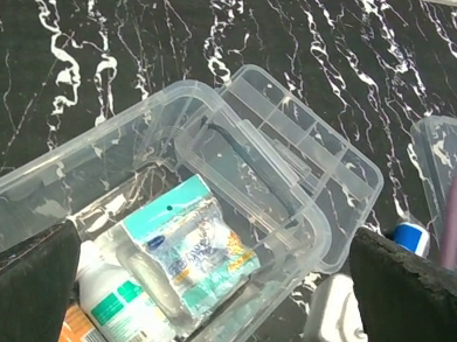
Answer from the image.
1. After the wrist spins the camera 180 degrees about its viewing axis, where does the lid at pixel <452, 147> appear, left or right?
left
2. When a scanner sweeps this picture from top to bottom, does it reach the white bottle at pixel <130, 321> earlier than the teal packet at pixel <180, 229>?
no
3. From the camera's view, which of right or left makes the statement 'the teal packet at pixel <180, 229> lies to the ___ of the lid' untrue?
right
4. Suppose two grippers wait at opposite side edges of the image. Which one, right or left, has the longer reach to the white bottle at pixel <130, 321>?
right
